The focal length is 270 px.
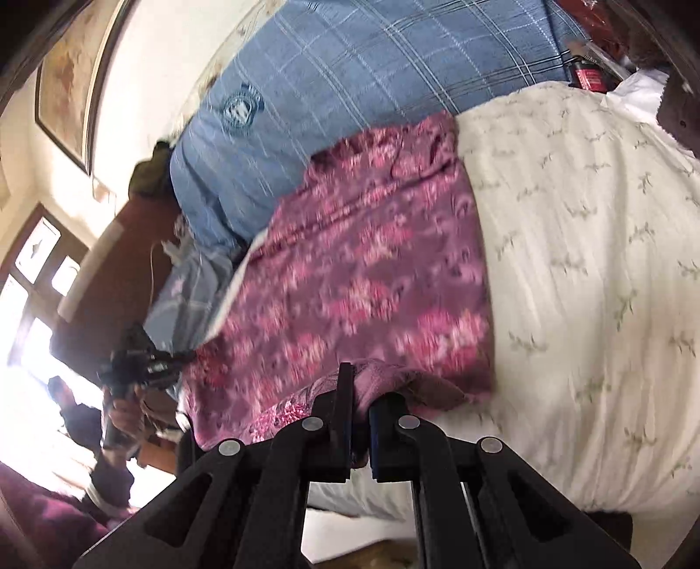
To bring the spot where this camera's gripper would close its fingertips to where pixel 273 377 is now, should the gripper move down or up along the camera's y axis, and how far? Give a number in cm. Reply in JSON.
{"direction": "down", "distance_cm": 4.8}

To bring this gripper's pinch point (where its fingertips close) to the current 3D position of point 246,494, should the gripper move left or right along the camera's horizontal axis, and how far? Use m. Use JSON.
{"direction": "left", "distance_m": 0.031}

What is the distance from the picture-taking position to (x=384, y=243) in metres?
0.251

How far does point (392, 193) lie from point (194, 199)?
68.5 centimetres

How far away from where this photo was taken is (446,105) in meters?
0.332

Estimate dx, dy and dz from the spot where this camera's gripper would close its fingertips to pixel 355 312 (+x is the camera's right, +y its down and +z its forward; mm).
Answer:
(0, -25, 103)

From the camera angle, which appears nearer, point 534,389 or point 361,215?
point 534,389

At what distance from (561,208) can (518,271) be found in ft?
0.206

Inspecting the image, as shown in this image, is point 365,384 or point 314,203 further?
point 314,203

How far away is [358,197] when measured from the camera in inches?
13.35

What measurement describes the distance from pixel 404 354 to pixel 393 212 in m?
0.159

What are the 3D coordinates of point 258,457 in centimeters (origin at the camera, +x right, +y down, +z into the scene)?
(-2.9, 4.8, 6.8)

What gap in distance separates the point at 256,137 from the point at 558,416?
666 mm

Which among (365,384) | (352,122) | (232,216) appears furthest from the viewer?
(232,216)

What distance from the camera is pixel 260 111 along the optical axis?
45.4 centimetres

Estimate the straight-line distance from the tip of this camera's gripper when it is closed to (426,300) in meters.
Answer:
0.086

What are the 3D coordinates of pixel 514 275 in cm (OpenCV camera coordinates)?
(10.5, -1.5, 15.4)

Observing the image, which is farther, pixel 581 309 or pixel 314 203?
pixel 314 203

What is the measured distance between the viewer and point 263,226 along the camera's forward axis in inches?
25.94

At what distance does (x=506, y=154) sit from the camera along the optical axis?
0.676ft

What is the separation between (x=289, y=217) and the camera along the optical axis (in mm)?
480

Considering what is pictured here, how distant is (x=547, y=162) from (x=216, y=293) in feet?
2.525

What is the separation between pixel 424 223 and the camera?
9.06 inches

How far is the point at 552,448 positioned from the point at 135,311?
3.242ft

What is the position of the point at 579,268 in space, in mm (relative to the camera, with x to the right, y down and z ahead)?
(138, -19, 121)

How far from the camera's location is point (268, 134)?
48.6 cm

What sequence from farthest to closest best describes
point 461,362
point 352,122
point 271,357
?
point 352,122 → point 271,357 → point 461,362
